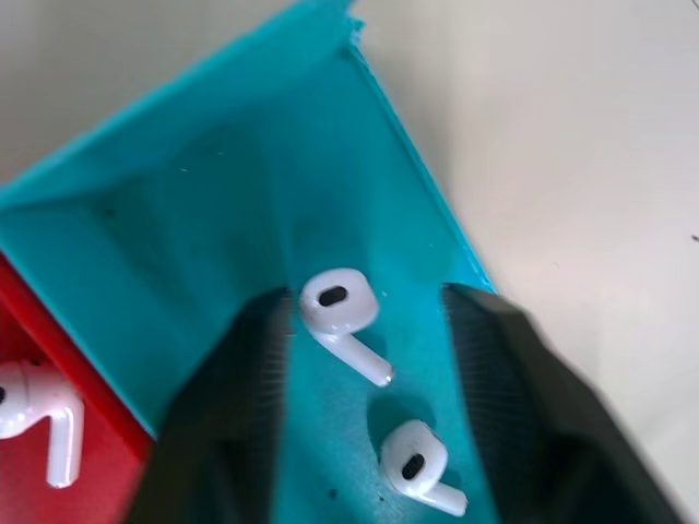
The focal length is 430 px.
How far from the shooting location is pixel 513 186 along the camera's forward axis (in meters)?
0.116

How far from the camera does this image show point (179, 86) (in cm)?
6.8

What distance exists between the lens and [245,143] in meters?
0.101

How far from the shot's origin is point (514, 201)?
0.117 meters

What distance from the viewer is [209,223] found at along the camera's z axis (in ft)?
0.340

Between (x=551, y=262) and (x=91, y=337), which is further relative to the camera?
(x=551, y=262)

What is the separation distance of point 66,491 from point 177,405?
7.6cm

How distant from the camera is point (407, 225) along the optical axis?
0.114m

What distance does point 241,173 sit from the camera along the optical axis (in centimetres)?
10.3

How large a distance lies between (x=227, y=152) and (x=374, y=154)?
0.036 meters

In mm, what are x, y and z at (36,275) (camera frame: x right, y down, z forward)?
(-53, 3, 74)

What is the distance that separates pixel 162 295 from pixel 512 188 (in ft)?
0.309

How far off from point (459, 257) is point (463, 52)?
52 mm

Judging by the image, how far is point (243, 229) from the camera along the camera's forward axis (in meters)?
0.106

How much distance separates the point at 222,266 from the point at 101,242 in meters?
0.027

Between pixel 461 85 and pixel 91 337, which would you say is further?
pixel 461 85

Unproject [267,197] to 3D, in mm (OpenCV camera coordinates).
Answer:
(-18, -16, 106)

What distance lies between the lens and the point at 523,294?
121 millimetres

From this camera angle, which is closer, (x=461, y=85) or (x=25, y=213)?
(x=25, y=213)

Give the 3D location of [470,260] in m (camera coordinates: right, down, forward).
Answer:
(0.035, 0.000, 0.117)

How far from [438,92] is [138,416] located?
0.324 ft
